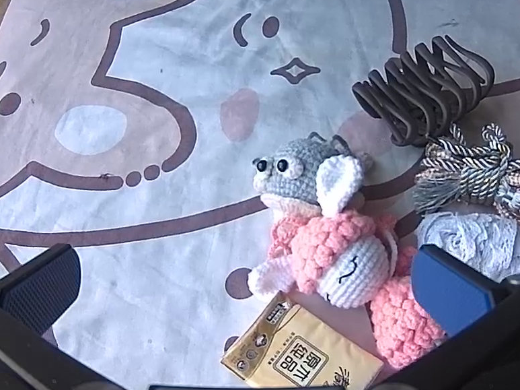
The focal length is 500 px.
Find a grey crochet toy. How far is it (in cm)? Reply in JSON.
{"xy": [286, 176], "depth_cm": 29.2}
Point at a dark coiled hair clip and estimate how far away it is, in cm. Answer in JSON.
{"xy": [428, 88], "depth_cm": 31.9}
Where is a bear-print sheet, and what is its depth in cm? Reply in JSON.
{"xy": [163, 49], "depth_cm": 42.0}
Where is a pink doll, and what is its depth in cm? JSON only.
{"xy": [342, 256], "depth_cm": 26.1}
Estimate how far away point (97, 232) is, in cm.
33.8
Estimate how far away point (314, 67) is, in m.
0.39
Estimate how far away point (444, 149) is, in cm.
30.5
